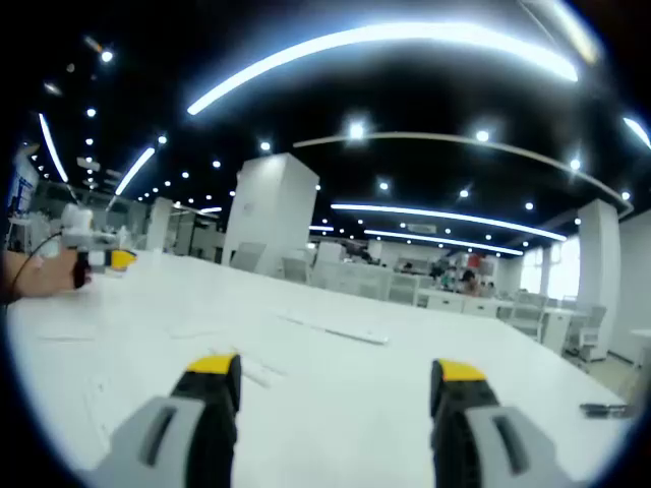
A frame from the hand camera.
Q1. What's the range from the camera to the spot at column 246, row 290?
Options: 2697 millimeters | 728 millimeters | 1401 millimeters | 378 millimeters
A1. 728 millimeters

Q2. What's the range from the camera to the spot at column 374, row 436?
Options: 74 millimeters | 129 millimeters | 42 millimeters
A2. 129 millimeters

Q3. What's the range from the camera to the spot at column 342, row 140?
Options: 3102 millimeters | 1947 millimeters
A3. 3102 millimeters

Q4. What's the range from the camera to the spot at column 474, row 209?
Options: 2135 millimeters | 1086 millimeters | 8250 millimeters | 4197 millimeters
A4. 4197 millimeters

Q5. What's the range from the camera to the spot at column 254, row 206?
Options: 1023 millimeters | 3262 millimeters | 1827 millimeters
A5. 3262 millimeters

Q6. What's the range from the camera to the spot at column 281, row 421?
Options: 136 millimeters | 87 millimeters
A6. 136 millimeters

